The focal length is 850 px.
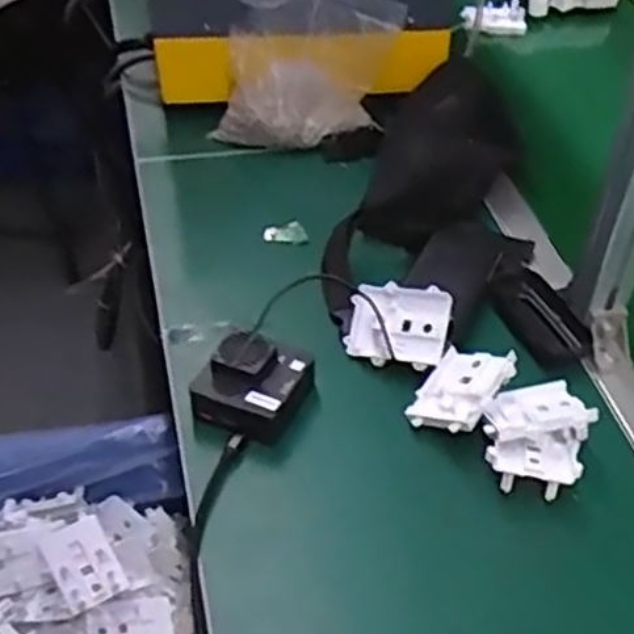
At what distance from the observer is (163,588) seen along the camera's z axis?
2.812ft

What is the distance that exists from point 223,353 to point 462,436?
0.624 ft

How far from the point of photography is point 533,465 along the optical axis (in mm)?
599

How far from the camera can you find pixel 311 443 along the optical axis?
0.658 metres

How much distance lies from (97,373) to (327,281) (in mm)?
1260

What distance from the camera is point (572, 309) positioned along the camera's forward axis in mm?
715

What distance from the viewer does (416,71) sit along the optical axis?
37.67 inches

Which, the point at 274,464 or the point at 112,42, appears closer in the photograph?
the point at 274,464

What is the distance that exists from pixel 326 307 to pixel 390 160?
0.207 m

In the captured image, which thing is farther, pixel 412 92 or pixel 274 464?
pixel 412 92

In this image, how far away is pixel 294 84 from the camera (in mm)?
912

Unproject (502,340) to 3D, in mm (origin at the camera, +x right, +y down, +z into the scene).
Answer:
(159, 20, 714)

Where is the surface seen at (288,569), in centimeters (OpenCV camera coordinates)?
(-2.1, 18.2, 60.5)

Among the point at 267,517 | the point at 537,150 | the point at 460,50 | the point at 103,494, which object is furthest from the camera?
the point at 537,150

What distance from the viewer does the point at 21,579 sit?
0.820 metres

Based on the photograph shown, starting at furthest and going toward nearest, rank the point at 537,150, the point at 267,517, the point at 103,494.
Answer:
the point at 537,150, the point at 103,494, the point at 267,517

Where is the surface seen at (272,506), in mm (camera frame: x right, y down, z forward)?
(-32, 141, 627)

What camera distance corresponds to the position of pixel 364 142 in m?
0.947

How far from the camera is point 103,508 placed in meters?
0.881

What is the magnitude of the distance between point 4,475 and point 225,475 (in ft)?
1.013

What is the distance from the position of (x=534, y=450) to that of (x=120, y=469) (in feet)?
1.464

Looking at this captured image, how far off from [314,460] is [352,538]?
0.222 feet

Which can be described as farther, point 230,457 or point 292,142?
point 292,142
